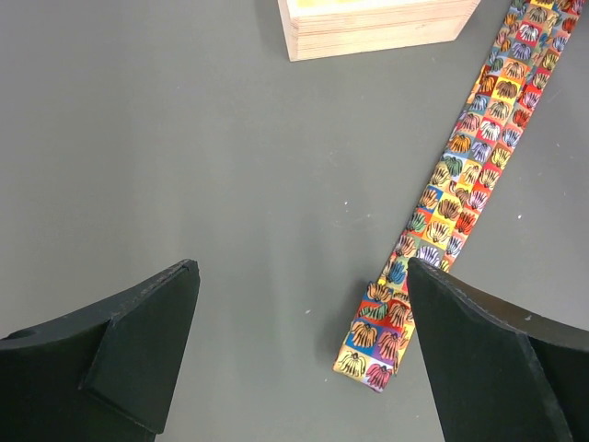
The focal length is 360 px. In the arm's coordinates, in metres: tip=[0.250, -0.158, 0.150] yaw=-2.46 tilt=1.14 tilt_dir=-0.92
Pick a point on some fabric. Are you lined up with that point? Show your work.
Fabric: pixel (535, 32)
Where the gripper would land if lowered straight down: (291, 291)
Gap right in the image ≈ 0.225 m
Gap up in the image ≈ 0.239 m
Image right, in the arm's axes = (cos(yaw), sin(yaw)) = (cos(-2.46), sin(-2.46)) = (-0.777, -0.630)
Image up, in the arm's axes = (-sin(yaw), cos(yaw)) = (0.630, -0.777)
Move = gap right × image right + gap up × image up = 0.225 × (-0.777, -0.630) + 0.239 × (0.630, -0.777) = (-0.024, -0.327) m
New position = tip + move = (0.250, -0.158) + (-0.024, -0.327) = (0.226, -0.485) m
Distance to move = √((-0.024)² + (-0.327)²) = 0.328 m
Lined up (within 0.02 m)? 0.328 ≥ 0.02, so no
